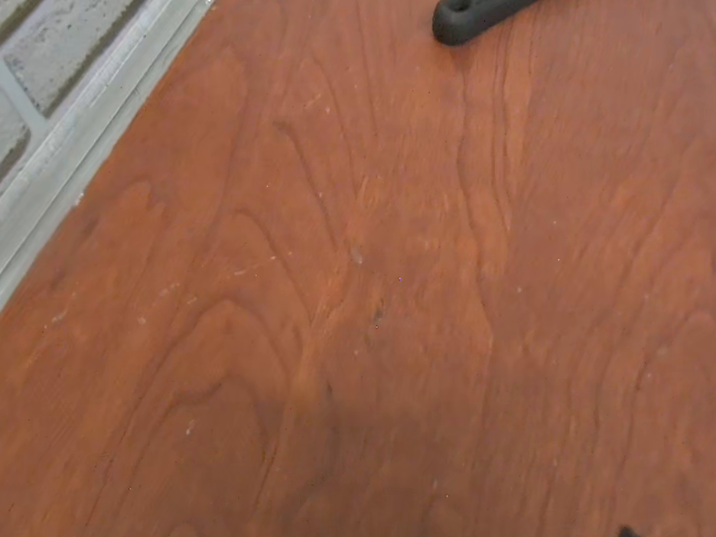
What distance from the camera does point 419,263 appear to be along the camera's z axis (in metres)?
0.205

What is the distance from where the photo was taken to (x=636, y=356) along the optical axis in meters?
0.181

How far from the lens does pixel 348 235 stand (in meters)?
0.214

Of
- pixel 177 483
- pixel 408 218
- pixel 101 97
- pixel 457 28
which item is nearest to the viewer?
pixel 177 483

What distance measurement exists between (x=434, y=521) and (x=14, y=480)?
139 millimetres

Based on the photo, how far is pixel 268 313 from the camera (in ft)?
0.650

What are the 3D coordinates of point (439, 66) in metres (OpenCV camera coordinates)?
(0.042, -0.097, 0.265)

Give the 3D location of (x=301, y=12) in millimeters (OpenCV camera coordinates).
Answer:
(-33, -137, 296)

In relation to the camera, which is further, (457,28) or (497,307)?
(457,28)

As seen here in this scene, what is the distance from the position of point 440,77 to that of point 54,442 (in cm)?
22.3

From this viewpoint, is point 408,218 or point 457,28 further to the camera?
point 457,28

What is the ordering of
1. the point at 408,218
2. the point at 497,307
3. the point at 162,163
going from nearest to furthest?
the point at 497,307 < the point at 408,218 < the point at 162,163

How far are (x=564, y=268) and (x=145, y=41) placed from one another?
283 mm

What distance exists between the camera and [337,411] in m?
0.177

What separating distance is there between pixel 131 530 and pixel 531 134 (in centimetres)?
21.6

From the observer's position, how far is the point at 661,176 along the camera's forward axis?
22.2 cm

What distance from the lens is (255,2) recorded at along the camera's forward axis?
304 millimetres

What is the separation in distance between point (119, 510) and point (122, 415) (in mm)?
30

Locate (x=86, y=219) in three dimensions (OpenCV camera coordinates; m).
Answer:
(-0.120, -0.020, 0.227)

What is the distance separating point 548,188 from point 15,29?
0.936 feet

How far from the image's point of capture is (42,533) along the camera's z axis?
163 millimetres

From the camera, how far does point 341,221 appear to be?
21.8 cm

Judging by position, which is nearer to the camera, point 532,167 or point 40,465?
point 40,465
